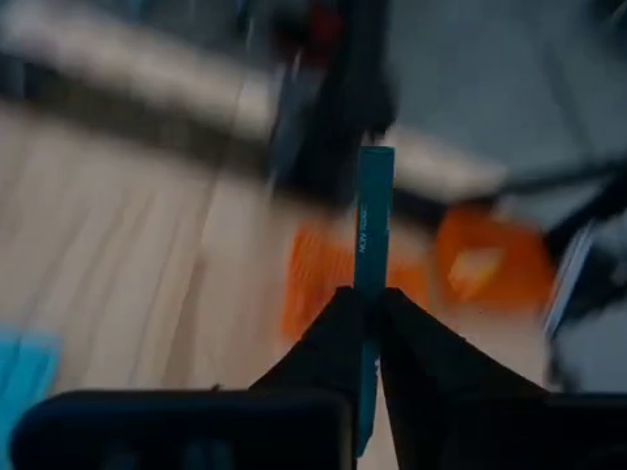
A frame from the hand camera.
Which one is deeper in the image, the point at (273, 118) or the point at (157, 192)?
the point at (273, 118)
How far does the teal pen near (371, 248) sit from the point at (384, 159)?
around 0.8 inches
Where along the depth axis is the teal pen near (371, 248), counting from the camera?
around 4.0 inches
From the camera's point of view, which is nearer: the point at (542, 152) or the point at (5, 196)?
the point at (5, 196)
